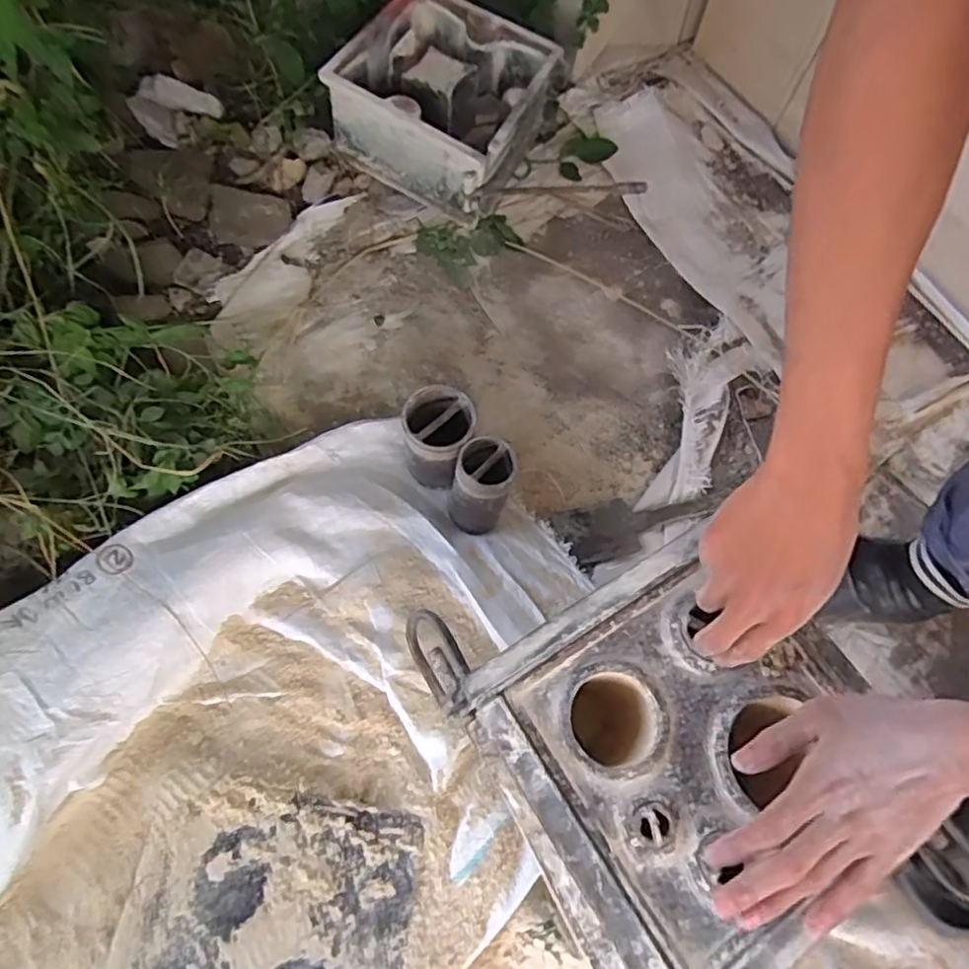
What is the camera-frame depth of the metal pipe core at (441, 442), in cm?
70.1
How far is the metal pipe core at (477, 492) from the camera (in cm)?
67.8
